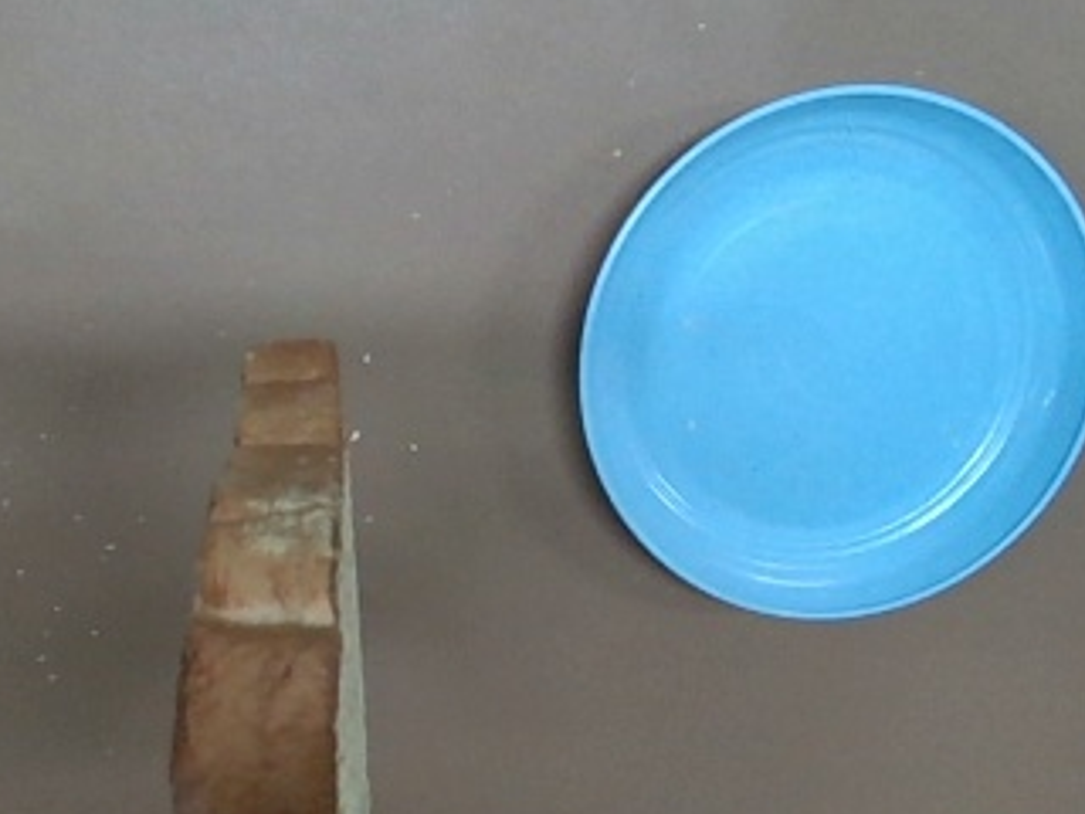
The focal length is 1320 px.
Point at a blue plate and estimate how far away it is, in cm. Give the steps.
Position in the image: (849, 310)
Opposite edges: (844, 89), (844, 615)
Span in the image = 615 - 89 = 526 px
True span ≈ 19.8 cm
Distance from the camera = focal length * true span / span in the image = 1320 * 19.8 / 526 = 49.7 cm
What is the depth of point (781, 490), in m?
0.508
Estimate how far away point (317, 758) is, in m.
0.132
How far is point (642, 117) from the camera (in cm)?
48.0
